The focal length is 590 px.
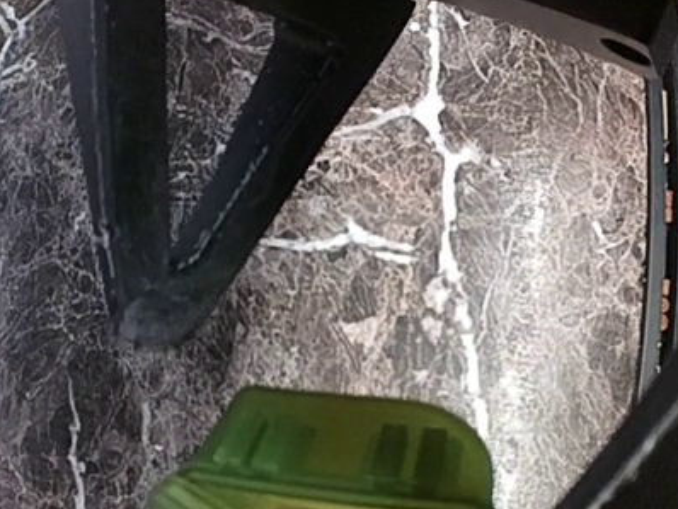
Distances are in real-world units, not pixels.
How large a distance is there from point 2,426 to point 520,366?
22.5 centimetres

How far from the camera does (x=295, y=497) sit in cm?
6.1

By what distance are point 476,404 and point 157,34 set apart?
19.8cm

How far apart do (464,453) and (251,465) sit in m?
0.03

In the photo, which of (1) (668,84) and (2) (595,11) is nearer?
(2) (595,11)

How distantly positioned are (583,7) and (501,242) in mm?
183

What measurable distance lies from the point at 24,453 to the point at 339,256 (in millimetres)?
161

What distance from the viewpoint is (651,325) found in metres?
0.24

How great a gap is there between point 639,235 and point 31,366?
0.28m

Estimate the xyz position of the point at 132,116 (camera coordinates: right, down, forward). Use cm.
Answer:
(-2.8, -1.9, 7.5)

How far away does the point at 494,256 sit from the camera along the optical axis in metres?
0.24

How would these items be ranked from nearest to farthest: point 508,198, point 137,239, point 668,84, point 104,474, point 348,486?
point 348,486, point 137,239, point 104,474, point 508,198, point 668,84

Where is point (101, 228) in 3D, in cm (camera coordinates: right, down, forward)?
(-3.5, -0.4, 8.1)

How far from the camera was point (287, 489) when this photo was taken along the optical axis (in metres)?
0.06

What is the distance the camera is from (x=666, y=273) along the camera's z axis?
0.25 m

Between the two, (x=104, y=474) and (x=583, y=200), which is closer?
(x=104, y=474)

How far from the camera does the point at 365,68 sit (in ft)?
0.35

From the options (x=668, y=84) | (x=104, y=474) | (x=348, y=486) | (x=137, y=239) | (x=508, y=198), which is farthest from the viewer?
(x=668, y=84)

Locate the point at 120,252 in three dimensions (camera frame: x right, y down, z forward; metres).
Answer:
(-0.033, -0.001, 0.083)

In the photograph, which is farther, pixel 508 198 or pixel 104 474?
pixel 508 198

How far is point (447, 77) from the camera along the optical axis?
0.866ft

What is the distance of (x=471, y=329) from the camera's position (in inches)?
9.31

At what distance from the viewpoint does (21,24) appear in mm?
266
